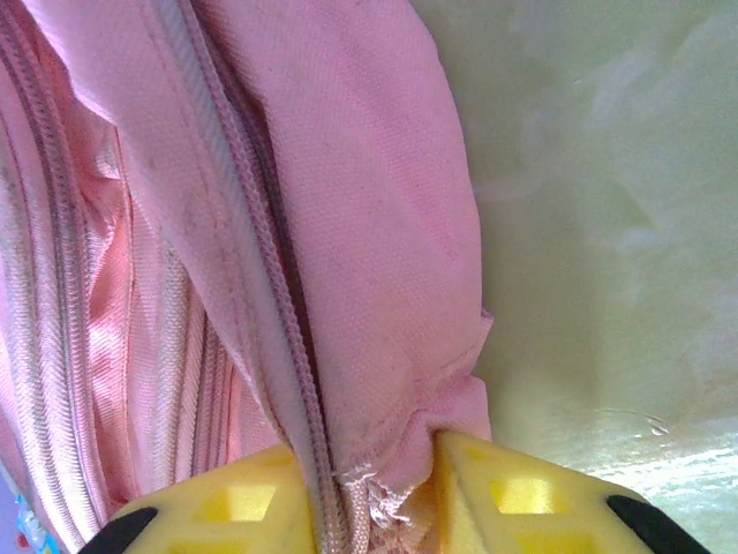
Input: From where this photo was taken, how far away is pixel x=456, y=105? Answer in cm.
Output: 9.5
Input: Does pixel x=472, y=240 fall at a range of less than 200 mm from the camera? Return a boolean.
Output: True
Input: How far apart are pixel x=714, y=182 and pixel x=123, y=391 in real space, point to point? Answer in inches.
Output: 5.7
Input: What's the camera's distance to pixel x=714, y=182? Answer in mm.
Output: 74
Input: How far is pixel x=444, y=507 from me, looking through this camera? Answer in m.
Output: 0.079
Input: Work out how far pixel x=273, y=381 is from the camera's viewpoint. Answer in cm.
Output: 7.8
